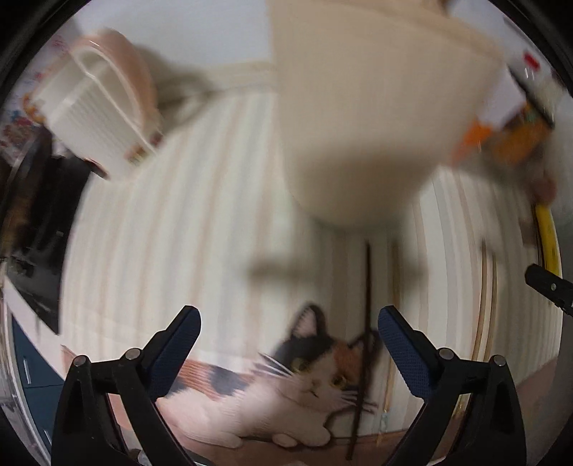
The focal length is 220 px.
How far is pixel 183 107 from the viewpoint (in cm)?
28.2

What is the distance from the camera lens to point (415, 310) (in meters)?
0.18

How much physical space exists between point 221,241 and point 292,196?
83 millimetres

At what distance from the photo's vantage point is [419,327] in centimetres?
17.1

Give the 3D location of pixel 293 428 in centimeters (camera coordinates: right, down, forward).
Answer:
(0.5, 17.4, 15.0)

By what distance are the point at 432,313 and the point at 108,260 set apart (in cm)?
38.0

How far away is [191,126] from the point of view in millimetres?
264

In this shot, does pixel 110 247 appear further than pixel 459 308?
Yes

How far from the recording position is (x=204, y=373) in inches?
6.73

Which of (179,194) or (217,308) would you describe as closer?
(217,308)

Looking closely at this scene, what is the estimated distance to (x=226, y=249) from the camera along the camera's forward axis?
20.6cm

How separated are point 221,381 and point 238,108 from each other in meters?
0.34

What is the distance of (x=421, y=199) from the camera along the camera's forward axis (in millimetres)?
208

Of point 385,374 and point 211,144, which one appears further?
point 211,144

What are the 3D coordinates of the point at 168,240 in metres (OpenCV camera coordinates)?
(-0.130, -0.002, 0.213)

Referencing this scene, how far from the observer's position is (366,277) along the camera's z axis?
18.9 centimetres

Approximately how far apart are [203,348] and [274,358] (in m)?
0.07
